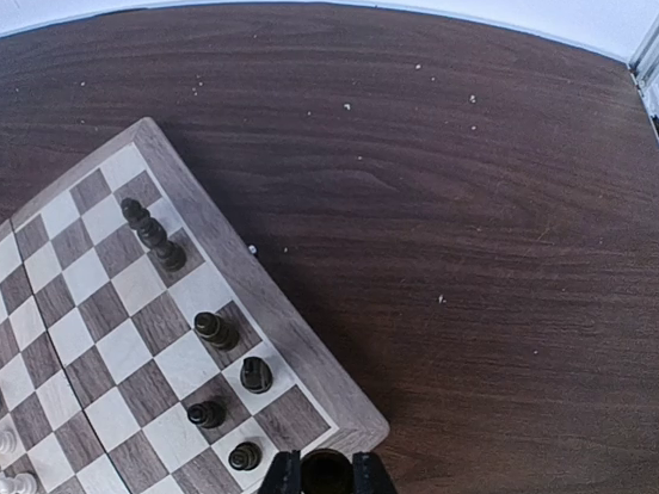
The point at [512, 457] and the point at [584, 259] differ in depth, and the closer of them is the point at [512, 457].
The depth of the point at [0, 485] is 153 mm.
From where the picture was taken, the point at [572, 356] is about 237 mm away.
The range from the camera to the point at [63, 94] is 345 mm.
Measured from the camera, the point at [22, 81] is 362 mm away.
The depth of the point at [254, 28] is 373 mm.
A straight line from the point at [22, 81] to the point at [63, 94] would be 99 mm long.
